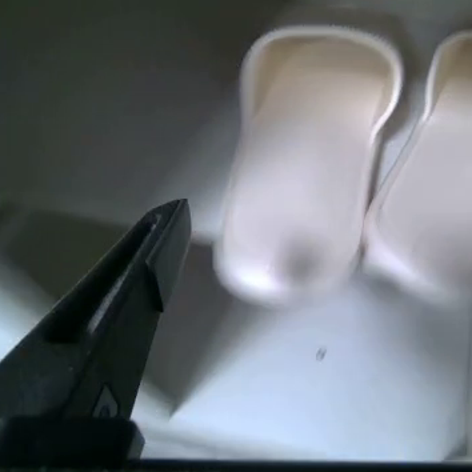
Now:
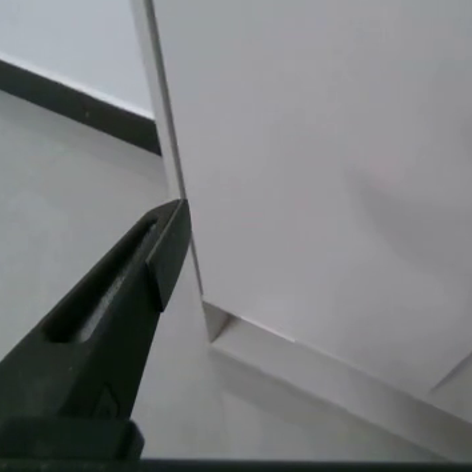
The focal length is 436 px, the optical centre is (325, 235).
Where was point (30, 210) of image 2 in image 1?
out of view
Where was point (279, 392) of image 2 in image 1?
hidden
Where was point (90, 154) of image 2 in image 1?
out of view
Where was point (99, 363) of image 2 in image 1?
on the gripper
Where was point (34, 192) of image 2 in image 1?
out of view
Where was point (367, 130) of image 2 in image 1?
out of view
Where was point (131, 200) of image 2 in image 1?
out of view
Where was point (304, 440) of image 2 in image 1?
out of view
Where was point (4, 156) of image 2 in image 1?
out of view
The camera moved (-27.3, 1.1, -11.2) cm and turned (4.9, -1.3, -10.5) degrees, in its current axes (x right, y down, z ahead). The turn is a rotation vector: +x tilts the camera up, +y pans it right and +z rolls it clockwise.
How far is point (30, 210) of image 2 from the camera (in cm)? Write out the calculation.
Match in image 1: out of view, so can't triangulate
Depth by eye ≈ 70.8 cm
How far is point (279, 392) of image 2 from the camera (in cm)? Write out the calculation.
Match in image 1: hidden, so can't triangulate
Depth by eye ≈ 60.4 cm
